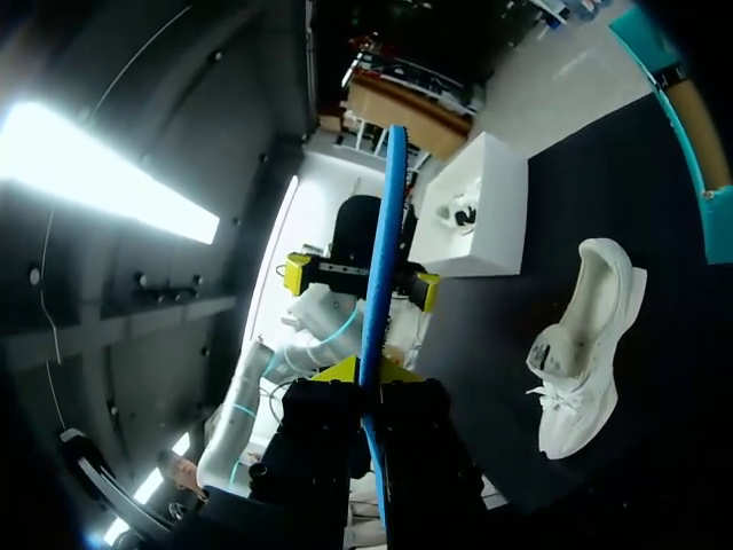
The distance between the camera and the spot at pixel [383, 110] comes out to 9.6 feet.
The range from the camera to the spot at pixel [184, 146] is 6.7 feet.
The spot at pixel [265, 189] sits 14.9 feet from the camera.
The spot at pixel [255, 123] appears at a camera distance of 11.3 feet.
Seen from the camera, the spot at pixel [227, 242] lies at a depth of 13.6 feet.
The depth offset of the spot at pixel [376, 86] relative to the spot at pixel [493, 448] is 7.4 feet.
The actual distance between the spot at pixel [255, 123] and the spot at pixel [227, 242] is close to 7.7 feet.
